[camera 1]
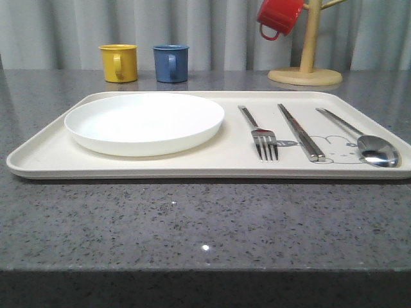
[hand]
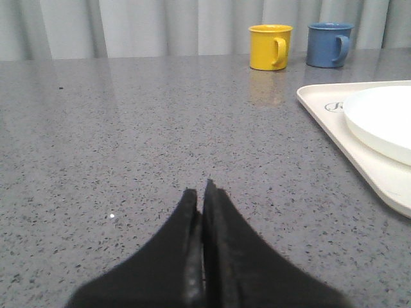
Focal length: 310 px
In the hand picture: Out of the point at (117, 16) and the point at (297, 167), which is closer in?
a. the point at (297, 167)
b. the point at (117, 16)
a
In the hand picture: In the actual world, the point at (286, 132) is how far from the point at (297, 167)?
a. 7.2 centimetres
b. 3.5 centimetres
a
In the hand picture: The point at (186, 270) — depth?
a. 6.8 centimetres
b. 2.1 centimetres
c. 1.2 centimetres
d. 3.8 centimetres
a
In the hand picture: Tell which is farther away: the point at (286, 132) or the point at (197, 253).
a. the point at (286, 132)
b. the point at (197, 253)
a
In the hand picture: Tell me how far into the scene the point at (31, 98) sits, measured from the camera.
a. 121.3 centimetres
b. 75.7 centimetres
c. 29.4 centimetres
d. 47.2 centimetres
d
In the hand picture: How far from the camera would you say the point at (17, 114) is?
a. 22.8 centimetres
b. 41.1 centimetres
b
